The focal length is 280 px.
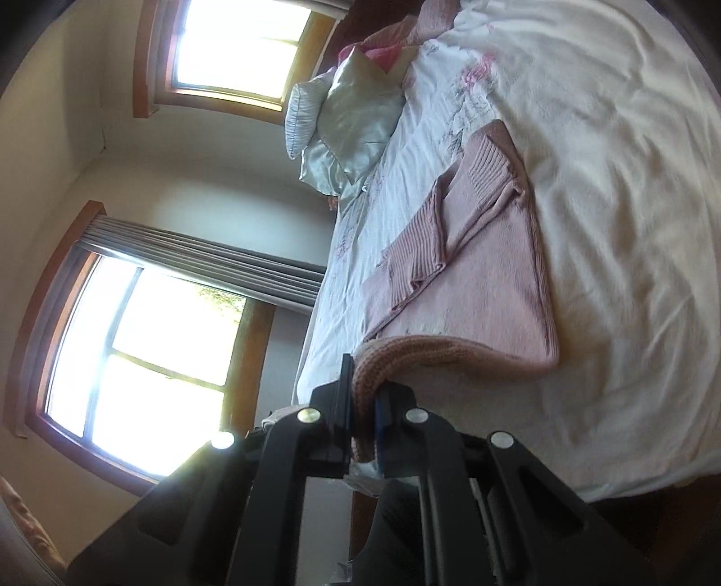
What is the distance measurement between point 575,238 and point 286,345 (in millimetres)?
1704

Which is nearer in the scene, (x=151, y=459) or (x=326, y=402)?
(x=326, y=402)

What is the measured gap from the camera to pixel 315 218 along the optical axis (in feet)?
7.636

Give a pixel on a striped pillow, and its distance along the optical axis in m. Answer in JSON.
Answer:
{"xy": [302, 117], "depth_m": 1.005}

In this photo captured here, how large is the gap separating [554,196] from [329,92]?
3.779 ft

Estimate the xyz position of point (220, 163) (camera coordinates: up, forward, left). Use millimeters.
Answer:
(1211, 2102, 1308)

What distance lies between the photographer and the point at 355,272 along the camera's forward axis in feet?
2.798

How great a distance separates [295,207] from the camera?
2296 millimetres

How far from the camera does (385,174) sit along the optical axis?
0.821m

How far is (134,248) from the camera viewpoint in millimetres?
1361

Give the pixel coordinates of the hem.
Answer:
[405,352]

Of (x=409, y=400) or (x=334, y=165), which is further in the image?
(x=334, y=165)

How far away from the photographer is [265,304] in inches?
70.32

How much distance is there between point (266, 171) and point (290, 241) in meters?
0.802

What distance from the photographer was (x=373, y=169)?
3.373 feet

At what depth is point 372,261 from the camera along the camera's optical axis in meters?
0.738

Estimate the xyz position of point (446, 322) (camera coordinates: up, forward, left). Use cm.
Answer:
(-3.5, 35.0, -11.1)

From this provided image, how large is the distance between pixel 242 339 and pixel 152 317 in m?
0.692

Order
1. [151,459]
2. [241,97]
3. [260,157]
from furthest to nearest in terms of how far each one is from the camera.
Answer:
[260,157]
[241,97]
[151,459]
